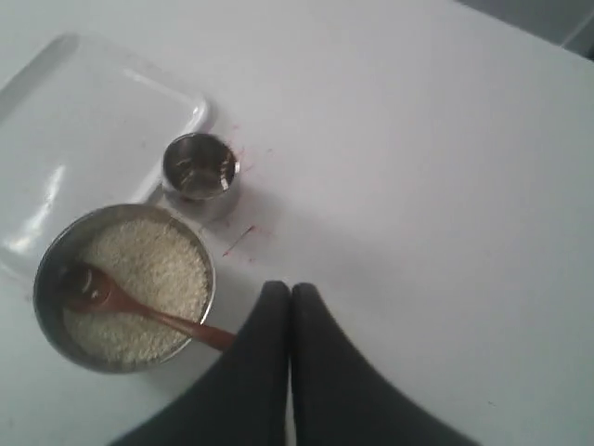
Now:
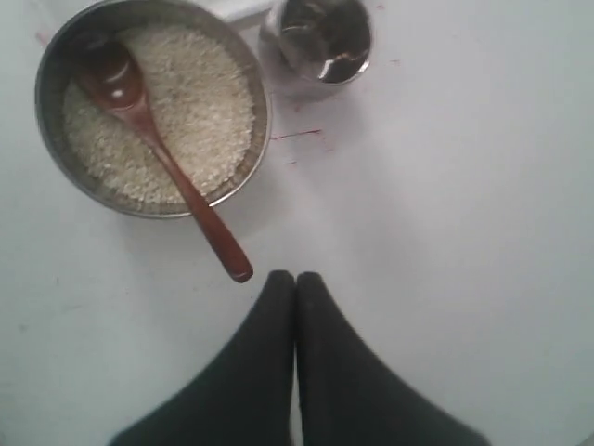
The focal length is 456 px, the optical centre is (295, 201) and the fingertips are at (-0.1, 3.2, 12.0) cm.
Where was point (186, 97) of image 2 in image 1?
[143, 266]
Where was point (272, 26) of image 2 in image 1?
[167, 186]
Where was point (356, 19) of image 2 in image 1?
[211, 142]
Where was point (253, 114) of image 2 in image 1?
[194, 246]
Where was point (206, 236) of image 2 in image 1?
[207, 343]
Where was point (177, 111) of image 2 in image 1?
[143, 279]
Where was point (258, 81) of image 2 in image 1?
[183, 224]
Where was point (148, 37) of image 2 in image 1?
[95, 247]
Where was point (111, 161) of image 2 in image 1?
[120, 343]
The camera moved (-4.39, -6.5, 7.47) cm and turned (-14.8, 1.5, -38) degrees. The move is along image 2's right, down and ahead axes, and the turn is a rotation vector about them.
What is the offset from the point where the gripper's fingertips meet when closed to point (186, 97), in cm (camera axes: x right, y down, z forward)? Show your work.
In image 1: (143, 266)
Lens distortion: small
With the camera's turn undone = (143, 266) rotated by (14.8, -1.5, 38) degrees = (157, 41)
Disparity in y = 41 - 97 = -56 px
Pixels from centre = 41 - 201 = -160 px
Depth = (focal length · move down - pixels from centre · move ahead) / disparity = (456 · (-6.5) - (-160) · 7.47) / (-56) = (-2964 - (-1195.2)) / (-56) = -1768.8 / (-56) = 31.6 cm
Right of the camera = (x - centre x) · depth / focal length = (186 - 295) · 31.6 / 456 = -7.6 cm
Down from the camera = (y - centre y) · depth / focal length = (97 - 201) · 31.6 / 456 = -7.2 cm
Offset = (right, down, depth) - fingertips = (-7.6, -7.2, 31.6) - (-0.1, 3.2, 12.0) = (-7.5, -10.4, 19.6) cm
Between the fingers? no
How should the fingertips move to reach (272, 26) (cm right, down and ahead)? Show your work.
In image 1: (167, 186)
Lens distortion: small
With the camera's turn undone = (167, 186) rotated by (14.8, -1.5, 38) degrees = (225, -15)
Disparity in x = 225 - 272 = -47 px
Pixels from centre = 225 - 295 = -70 px
Depth = (focal length · move right - pixels from centre · move ahead) / disparity = (456 · (-4.39) - (-70) · 7.47) / (-47) = (-2001.84 - (-522.9)) / (-47) = -1478.94 / (-47) = 31.5 cm
Right of the camera = (x - centre x) · depth / focal length = (272 - 295) · 31.5 / 456 = -1.6 cm
Down from the camera = (y - centre y) · depth / focal length = (26 - 201) · 31.5 / 456 = -12.1 cm
Offset = (right, down, depth) - fingertips = (-1.6, -12.1, 31.5) - (-0.1, 3.2, 12.0) = (-1.5, -15.3, 19.5) cm
Between the fingers? no
